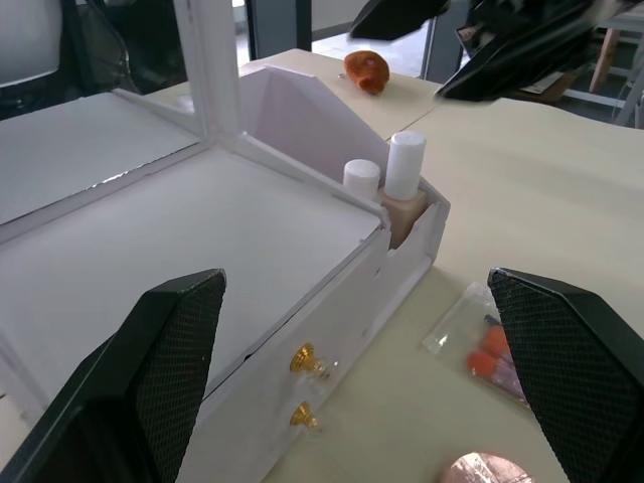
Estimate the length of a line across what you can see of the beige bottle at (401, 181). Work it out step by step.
Physical size ≈ 7.8 cm
Edge pixels: (401, 132), (403, 241)
Apparent size = √((403 - 401)² + (241 - 132)²) = 109 px
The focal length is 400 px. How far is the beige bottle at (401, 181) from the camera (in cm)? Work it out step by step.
Distance = focal length × physical size / apparent size = 400 × 7.8 / 109 = 28.6 cm
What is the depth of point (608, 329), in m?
0.07
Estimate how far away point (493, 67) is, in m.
0.17
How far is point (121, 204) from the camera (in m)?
0.23
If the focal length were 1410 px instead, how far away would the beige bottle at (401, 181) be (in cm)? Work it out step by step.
Distance = focal length × physical size / apparent size = 1410 × 7.8 / 109 = 100.9 cm
